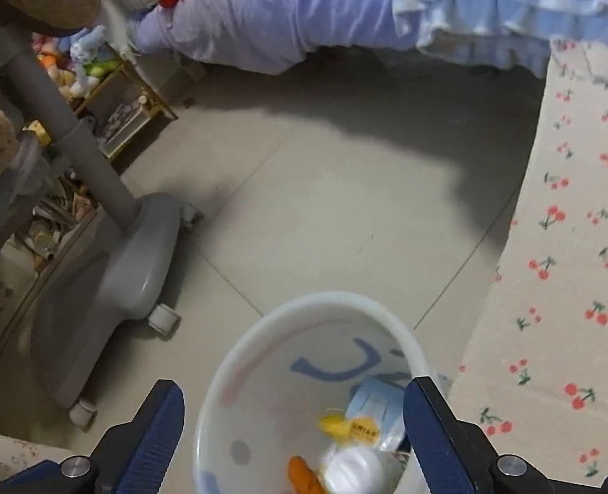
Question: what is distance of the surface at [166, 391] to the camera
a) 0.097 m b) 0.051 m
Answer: a)

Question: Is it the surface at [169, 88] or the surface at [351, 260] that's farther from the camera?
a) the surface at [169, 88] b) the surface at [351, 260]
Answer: a)

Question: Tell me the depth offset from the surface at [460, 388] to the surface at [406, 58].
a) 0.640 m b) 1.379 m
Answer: a)

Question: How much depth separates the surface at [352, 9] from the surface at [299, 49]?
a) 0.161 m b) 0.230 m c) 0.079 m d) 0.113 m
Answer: b)

